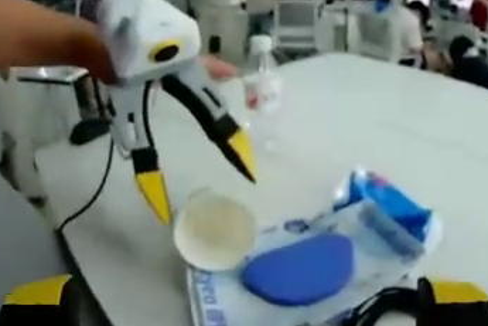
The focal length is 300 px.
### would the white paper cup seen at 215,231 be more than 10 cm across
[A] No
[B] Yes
A

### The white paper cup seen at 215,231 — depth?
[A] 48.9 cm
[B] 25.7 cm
B

